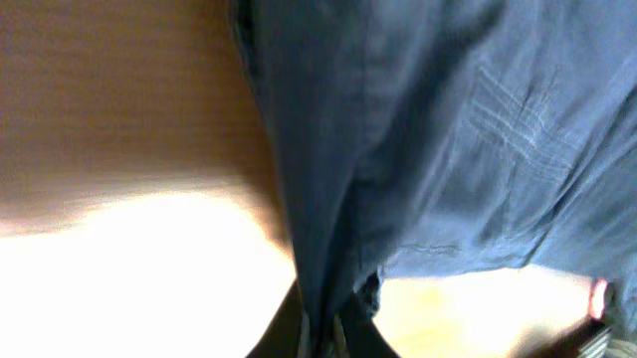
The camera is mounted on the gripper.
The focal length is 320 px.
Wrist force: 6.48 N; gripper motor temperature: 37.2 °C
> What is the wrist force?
6.48 N
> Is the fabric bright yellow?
No, it's dark blue.
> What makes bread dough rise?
Yeast
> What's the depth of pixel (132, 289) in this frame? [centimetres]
11.3 centimetres
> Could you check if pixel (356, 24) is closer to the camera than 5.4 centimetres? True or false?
false
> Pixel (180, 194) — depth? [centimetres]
11.1 centimetres
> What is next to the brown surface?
The fabric
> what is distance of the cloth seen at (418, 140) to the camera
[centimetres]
15.4 centimetres
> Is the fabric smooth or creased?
The fabric is creased, with soft folds running through it.
